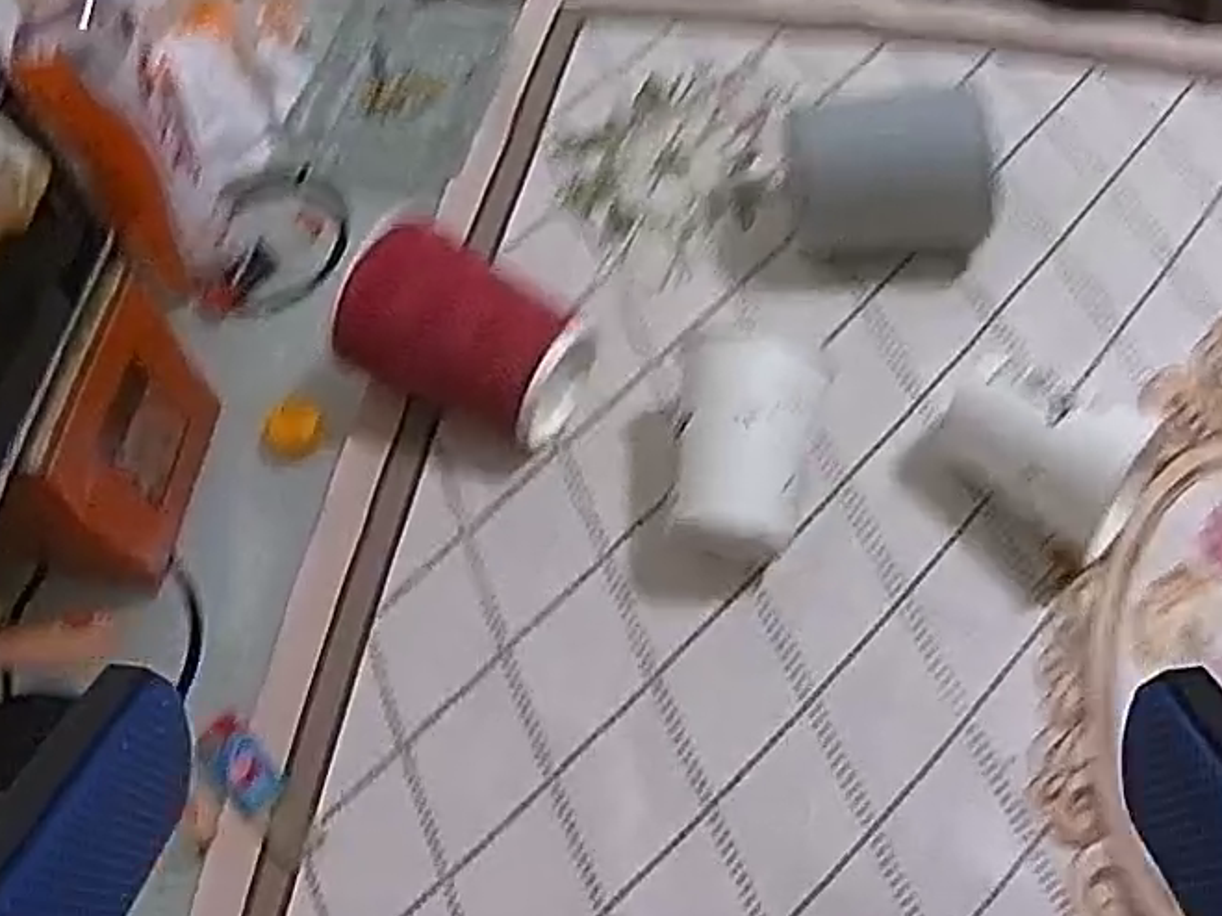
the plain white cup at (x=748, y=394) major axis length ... 9.9 centimetres
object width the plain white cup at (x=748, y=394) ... 5.5 centimetres
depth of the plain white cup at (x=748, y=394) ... 50.0 centimetres
